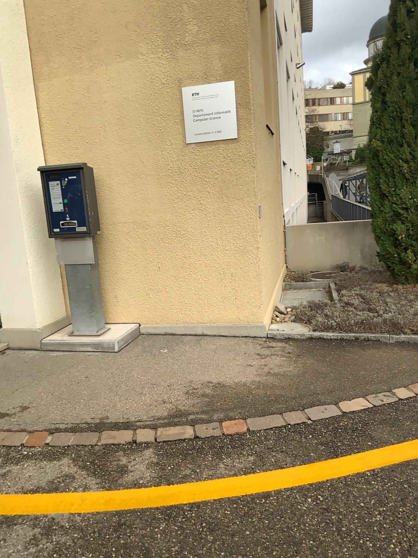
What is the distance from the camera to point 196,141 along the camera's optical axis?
443 centimetres

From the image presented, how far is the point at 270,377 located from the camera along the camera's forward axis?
12.2 ft

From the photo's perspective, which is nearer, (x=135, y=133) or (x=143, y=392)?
(x=143, y=392)

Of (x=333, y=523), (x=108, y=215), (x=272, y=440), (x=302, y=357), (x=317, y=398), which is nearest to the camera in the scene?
(x=333, y=523)

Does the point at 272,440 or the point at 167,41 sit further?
the point at 167,41

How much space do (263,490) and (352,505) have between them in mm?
434

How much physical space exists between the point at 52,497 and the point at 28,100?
3.70 meters

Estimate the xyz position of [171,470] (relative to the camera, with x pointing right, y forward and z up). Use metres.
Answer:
(-0.20, 2.56, -1.09)

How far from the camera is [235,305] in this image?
4676 millimetres

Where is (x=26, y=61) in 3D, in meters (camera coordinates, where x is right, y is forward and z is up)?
(-1.77, 4.51, 2.06)

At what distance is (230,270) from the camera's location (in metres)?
4.61

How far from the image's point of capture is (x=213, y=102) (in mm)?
4332

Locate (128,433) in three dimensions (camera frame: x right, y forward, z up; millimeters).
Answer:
(-512, 2975, -1033)

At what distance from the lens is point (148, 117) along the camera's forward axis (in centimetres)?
450

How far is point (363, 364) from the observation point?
152 inches

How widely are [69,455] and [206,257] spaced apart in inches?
93.8

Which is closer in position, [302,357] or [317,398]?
[317,398]

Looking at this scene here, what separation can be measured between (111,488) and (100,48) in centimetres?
392

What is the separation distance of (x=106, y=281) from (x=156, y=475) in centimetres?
269

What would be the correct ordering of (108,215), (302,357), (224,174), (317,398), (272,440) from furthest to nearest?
(108,215) → (224,174) → (302,357) → (317,398) → (272,440)

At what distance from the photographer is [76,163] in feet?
15.4

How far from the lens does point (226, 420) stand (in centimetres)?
308

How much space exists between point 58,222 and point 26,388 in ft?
5.16
